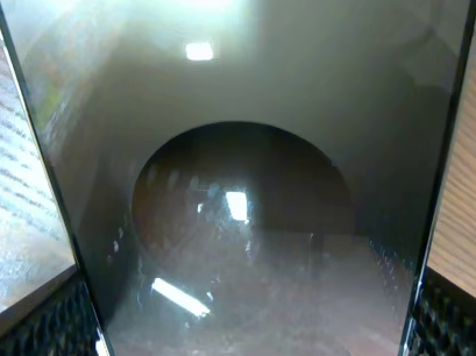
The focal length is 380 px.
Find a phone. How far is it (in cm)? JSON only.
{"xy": [240, 71], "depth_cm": 6.6}
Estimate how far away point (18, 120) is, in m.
0.147
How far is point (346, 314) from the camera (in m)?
0.088
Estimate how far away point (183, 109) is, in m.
0.070
